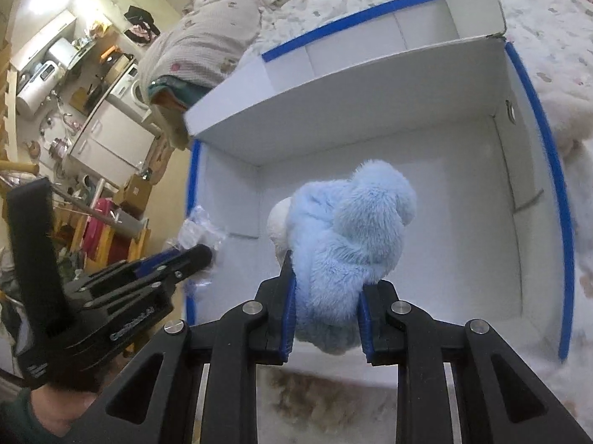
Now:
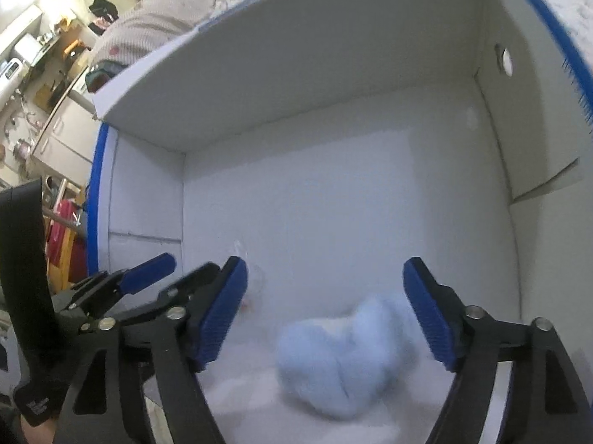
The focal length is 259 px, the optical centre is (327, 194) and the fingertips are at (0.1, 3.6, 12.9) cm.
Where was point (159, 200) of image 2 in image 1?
[240, 204]
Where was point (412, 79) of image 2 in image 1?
[445, 119]
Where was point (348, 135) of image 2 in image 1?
[394, 160]
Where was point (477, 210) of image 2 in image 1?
[490, 217]
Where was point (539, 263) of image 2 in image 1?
[531, 255]
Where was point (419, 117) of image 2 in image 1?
[450, 147]
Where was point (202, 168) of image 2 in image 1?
[274, 180]
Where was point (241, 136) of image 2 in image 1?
[311, 156]
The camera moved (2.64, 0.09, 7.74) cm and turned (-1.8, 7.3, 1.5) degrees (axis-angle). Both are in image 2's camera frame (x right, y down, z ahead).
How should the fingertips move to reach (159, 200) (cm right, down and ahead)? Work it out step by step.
Same point in image 1: (240, 204)
Lens distortion: too large to triangulate
Depth ~ 24.0 cm
Right of the camera ~ -18.3 cm
Down from the camera ~ 0.6 cm
Offset = (right, down, depth) - fingertips = (-18.3, 0.6, 24.0) - (0.1, 3.6, 12.9) = (-18.4, -3.0, 11.1) cm
Between the fingers? no
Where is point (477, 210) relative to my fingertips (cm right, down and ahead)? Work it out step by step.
Same point in image 1: (490, 217)
Lens distortion: too large to triangulate
Depth ~ 16.0 cm
Right of the camera ~ 10.6 cm
Down from the camera ~ 1.1 cm
Offset = (right, down, depth) - fingertips = (10.6, 1.1, 16.0) - (0.1, 3.6, 12.9) = (10.5, -2.5, 3.1) cm
Between the fingers? no
